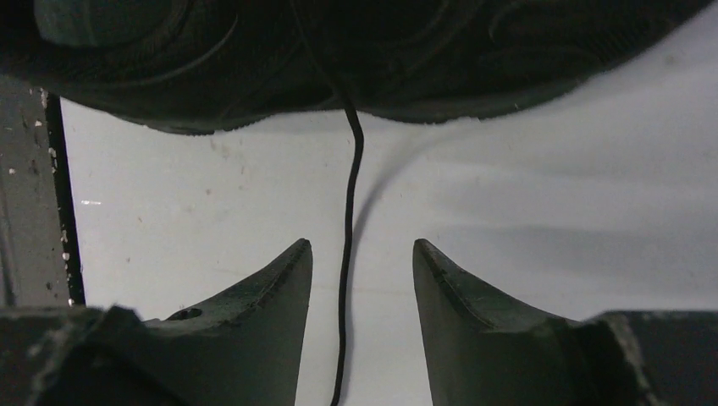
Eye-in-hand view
Work out how far pixel (535, 103) is from the camera's viewpoint. Answer: About 15.7 cm
Please report the distance between the lens and pixel (317, 385). Answer: About 22.6 cm
From where the camera stands, is pixel (325, 206) or pixel (448, 368) closer? Answer: Pixel (448, 368)
In terms of distance from the camera, does pixel (407, 228) exceed pixel (309, 386)? Return a boolean. Answer: False
Work out how far pixel (325, 206) is from pixel (535, 103). Answer: About 11.4 cm
For the log: distance between pixel (309, 386) and pixel (407, 228)? Answer: About 12.0 cm
Range to pixel (191, 226)? Answer: About 21.7 cm
